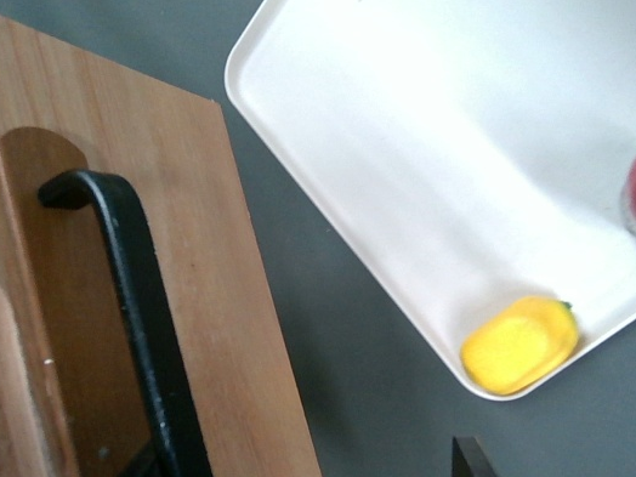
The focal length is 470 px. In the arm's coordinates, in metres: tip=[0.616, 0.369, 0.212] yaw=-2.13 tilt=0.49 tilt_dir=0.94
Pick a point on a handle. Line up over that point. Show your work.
Handle: pixel (145, 345)
Spot straight below the gripper: (309, 445)
Gap right in the picture ≈ -0.020 m
Gap up in the picture ≈ 0.042 m
Picture right, in the arm's axes = (cos(yaw), sin(yaw)) = (cos(-2.13), sin(-2.13)) = (-0.531, -0.848)
Picture up, in the arm's axes = (-sin(yaw), cos(yaw)) = (0.848, -0.531)
Move = gap right × picture right + gap up × picture up = -0.020 × (-0.531, -0.848) + 0.042 × (0.848, -0.531) = (0.046, -0.005) m
Goal = tip + move = (0.616, 0.369) + (0.046, -0.005) = (0.662, 0.364) m
Distance to move = √(0.046² + (-0.005)²) = 0.046 m
Lined up already (within 0.02 m)? 0.046 ≥ 0.02, so no
